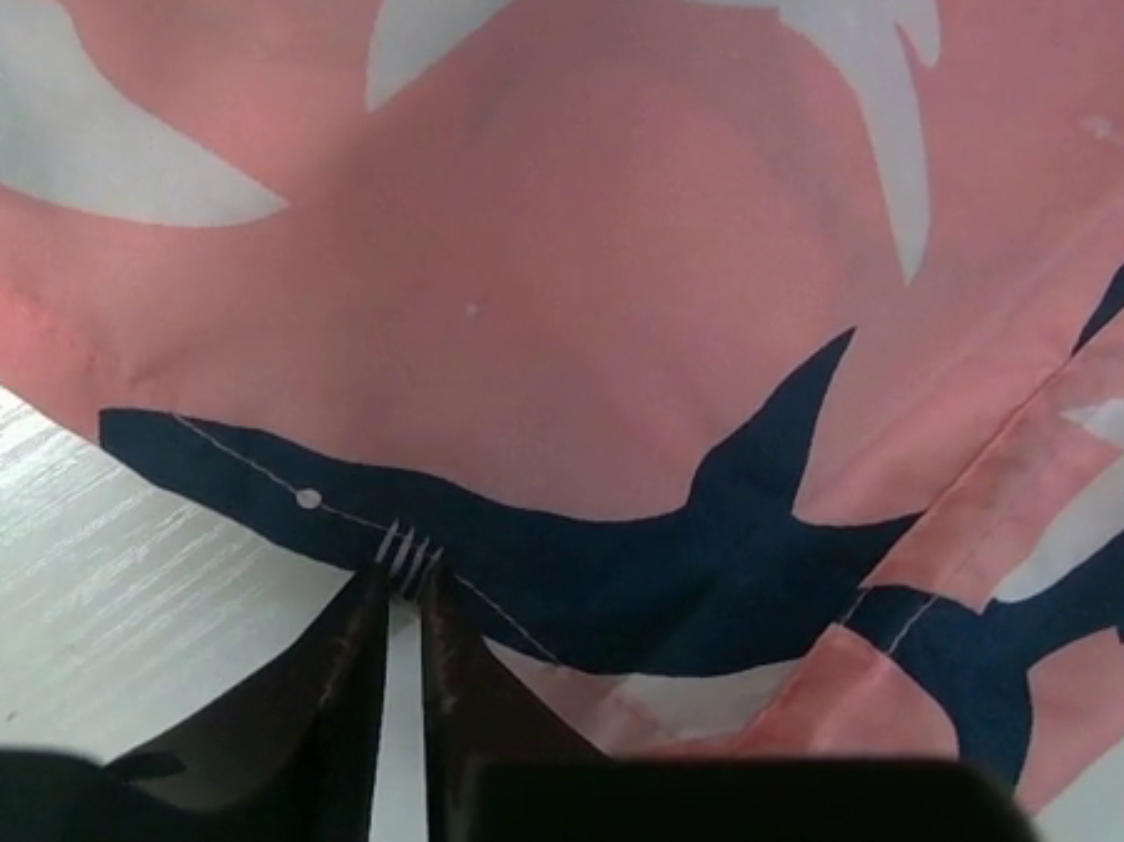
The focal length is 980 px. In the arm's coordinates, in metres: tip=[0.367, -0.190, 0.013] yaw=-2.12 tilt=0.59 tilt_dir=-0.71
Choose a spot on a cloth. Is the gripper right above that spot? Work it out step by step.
Cloth: at (709, 255)
Where the gripper would land: (401, 582)
Gap right in the image: about 0.045 m
Gap up in the image: about 0.050 m
Image right, in the arm's axes = (cos(yaw), sin(yaw)) = (cos(-2.12), sin(-2.12)) = (-0.522, -0.853)
Image up, in the arm's axes = (-sin(yaw), cos(yaw)) = (0.853, -0.522)
Move = gap right * image right + gap up * image up = 0.045 * (-0.522, -0.853) + 0.050 * (0.853, -0.522) = (0.019, -0.064) m
New position = tip + move = (0.367, -0.190) + (0.019, -0.064) = (0.386, -0.254) m
Distance to move = sqrt(0.019^2 + (-0.064)^2) = 0.067 m
Lined up (within 0.02 m)? 0.067 >= 0.02, so no
